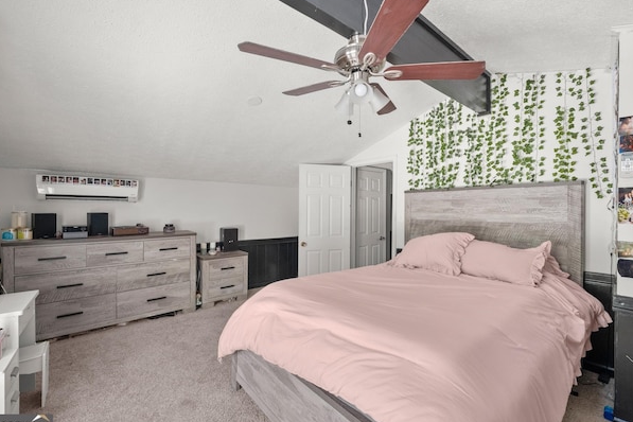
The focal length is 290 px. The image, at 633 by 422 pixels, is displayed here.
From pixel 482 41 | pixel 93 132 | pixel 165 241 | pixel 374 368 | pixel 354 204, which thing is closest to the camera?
pixel 374 368

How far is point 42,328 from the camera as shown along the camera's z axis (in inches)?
108

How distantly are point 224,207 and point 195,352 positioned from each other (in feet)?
7.00

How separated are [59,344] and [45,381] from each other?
1.03m

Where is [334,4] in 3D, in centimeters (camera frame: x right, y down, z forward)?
(9, -104, 145)

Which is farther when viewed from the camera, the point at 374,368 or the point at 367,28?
the point at 367,28

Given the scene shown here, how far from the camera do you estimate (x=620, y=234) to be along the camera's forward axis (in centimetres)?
169

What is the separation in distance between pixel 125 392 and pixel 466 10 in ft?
10.9

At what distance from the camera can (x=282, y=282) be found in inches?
84.8

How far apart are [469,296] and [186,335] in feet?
8.61

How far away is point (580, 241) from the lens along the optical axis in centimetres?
233

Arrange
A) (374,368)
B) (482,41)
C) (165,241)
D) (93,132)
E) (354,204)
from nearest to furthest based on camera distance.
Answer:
(374,368) → (482,41) → (93,132) → (165,241) → (354,204)

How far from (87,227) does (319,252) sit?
268 centimetres

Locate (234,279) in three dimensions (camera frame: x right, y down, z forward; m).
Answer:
(-1.08, 0.91, 3.89)

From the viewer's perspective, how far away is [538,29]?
1.78m

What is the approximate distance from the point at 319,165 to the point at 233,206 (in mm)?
1424

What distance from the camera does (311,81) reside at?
242 cm

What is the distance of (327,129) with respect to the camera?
3311mm

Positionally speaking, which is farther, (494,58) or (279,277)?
(279,277)

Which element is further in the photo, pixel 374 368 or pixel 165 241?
pixel 165 241

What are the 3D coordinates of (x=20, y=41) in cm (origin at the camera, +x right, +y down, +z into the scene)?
(-173, -99, 174)

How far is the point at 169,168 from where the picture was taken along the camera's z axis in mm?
3534

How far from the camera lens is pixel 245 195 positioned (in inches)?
175
